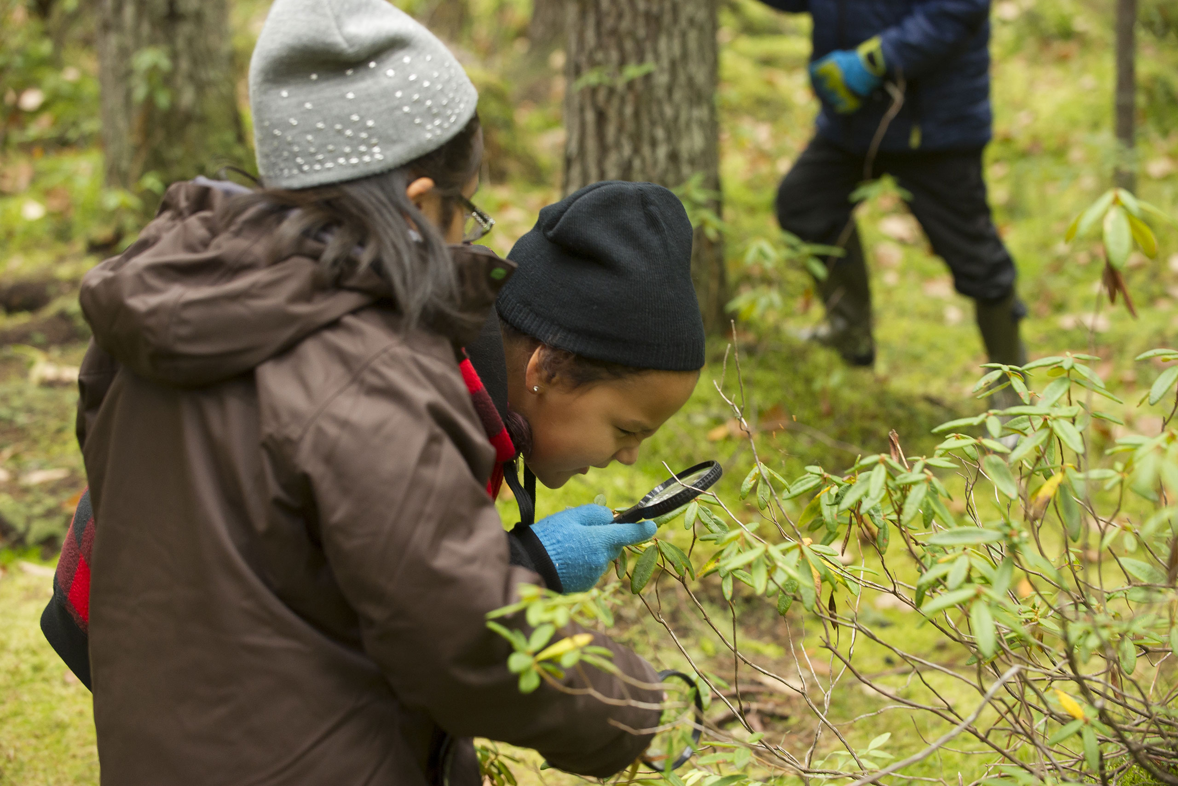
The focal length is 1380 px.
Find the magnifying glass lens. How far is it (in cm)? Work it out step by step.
Pixel: (678, 486)
Edges: (646, 503), (710, 468)
Span in pixels = sqrt((710 - 646)^2 + (503 - 468)^2) = 73 px
Actual span: about 7.1 cm
Depth = focal length * actual span / span in pixels = 1380 * 7.1 / 73 = 134.2 cm
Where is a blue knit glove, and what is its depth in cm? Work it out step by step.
Pixel: (587, 542)
Edges: (545, 550), (656, 526)
Span in pixels = sqrt((656 - 545)^2 + (550 - 526)^2) = 114 px
Actual span: about 10.3 cm
Depth = focal length * actual span / span in pixels = 1380 * 10.3 / 114 = 124.7 cm
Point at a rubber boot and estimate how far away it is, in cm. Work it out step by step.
Pixel: (1002, 344)
Edges: (1000, 298), (1010, 447)
Span in pixels = sqrt((1010 - 1000)^2 + (447 - 298)^2) = 149 px
Actual span: about 25.7 cm
Depth = focal length * actual span / span in pixels = 1380 * 25.7 / 149 = 238.0 cm
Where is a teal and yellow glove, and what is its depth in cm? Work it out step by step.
Pixel: (848, 76)
Edges: (819, 97), (882, 51)
Span in pixels = sqrt((882 - 819)^2 + (97 - 51)^2) = 78 px
Actual span: about 12.7 cm
Depth = focal length * actual span / span in pixels = 1380 * 12.7 / 78 = 224.7 cm
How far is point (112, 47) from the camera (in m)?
2.725
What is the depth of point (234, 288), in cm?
100.0
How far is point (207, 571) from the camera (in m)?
1.044
